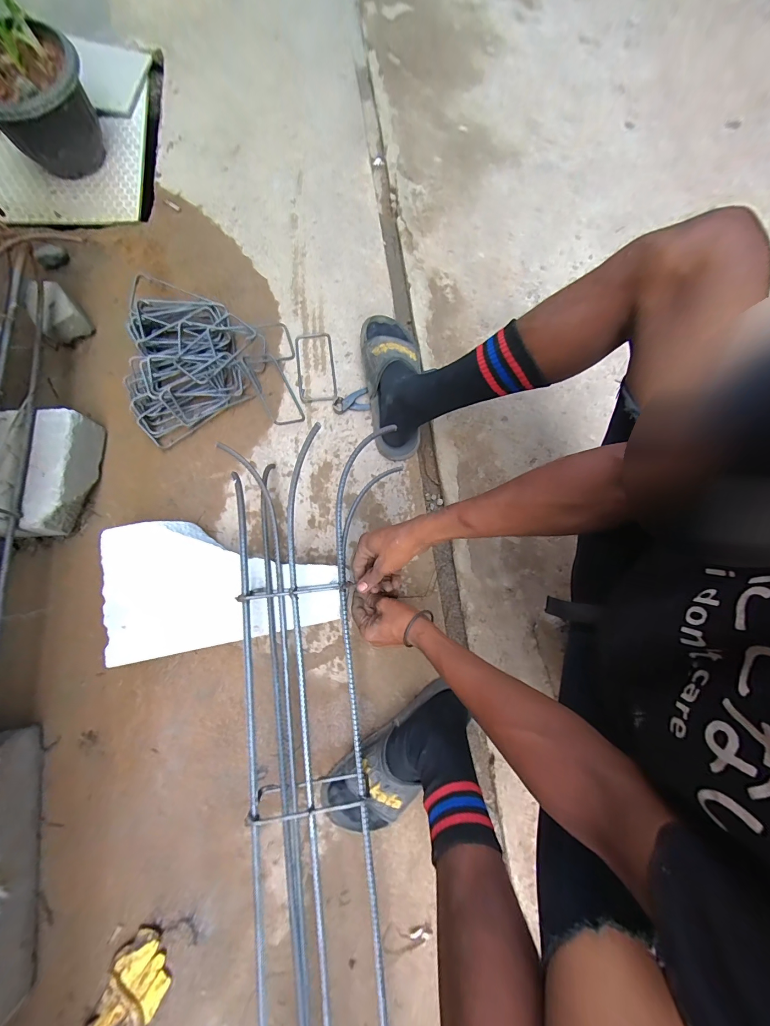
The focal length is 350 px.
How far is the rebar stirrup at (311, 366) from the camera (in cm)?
70.6
